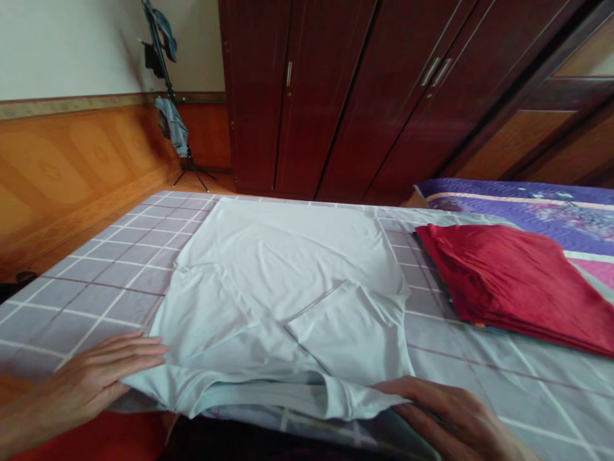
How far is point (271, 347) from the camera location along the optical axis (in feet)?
0.873

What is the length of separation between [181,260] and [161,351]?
19.0cm

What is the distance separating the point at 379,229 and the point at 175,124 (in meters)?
1.690

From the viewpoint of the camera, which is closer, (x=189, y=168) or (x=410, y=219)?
(x=410, y=219)

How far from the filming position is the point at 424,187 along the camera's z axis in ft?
3.914

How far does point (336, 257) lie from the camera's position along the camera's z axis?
1.421ft

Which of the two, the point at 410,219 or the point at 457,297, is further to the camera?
the point at 410,219

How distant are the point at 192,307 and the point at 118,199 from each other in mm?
1853

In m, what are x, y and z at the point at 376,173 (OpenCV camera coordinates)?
(0.489, -0.556, 1.635)

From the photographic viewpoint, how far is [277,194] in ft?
5.924

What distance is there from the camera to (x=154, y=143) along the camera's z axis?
1503mm

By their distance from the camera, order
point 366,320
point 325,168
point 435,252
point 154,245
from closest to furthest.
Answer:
point 366,320, point 154,245, point 435,252, point 325,168

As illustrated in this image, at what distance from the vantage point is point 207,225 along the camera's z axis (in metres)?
0.451

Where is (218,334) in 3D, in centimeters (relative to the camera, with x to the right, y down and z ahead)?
(-12.3, 19.5, 26.4)

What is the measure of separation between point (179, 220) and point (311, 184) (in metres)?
1.424

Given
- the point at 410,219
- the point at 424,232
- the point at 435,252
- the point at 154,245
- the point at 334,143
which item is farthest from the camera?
the point at 334,143

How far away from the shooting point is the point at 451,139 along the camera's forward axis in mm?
1388

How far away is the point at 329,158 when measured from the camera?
155.8 cm

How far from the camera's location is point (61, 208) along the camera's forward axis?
972 millimetres

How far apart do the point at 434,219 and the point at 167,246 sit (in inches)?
25.79

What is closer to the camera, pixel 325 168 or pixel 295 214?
pixel 295 214

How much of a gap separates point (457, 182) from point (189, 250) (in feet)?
4.360

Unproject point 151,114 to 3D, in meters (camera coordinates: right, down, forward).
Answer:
(-1.251, -1.279, 1.359)
